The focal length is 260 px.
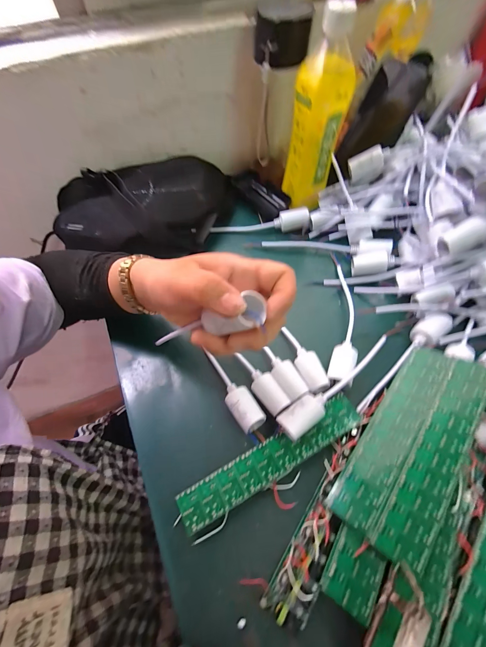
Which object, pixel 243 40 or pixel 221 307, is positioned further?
pixel 243 40

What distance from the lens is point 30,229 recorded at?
0.471 m

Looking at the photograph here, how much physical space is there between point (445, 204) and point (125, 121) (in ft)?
1.484

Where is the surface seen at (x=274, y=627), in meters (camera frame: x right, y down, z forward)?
(0.026, 0.252, 0.199)

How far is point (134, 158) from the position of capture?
444 mm

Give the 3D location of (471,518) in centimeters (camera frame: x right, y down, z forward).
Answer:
(19.1, 16.5, 20.9)

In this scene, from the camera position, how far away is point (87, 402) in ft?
3.211

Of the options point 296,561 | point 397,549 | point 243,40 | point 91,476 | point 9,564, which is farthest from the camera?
point 243,40

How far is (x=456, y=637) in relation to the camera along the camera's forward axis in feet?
0.559

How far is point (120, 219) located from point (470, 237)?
452mm

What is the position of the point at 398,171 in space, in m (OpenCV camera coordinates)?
(0.219, -0.211, 0.387)

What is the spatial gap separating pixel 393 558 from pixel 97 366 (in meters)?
0.912

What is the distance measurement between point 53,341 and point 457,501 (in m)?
0.896

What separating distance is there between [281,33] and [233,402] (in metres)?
0.423

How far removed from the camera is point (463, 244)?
0.308 m

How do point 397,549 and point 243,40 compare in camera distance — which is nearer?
point 397,549

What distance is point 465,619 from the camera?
0.175m

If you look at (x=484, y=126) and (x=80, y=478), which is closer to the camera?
(x=80, y=478)

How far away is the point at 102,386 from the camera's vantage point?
3.228 ft

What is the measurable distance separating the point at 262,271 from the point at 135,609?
0.372 meters

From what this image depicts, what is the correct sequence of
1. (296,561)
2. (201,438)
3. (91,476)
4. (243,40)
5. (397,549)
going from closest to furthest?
(397,549)
(296,561)
(91,476)
(201,438)
(243,40)

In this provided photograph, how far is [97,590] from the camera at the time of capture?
22.0 cm

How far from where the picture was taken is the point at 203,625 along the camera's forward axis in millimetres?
202
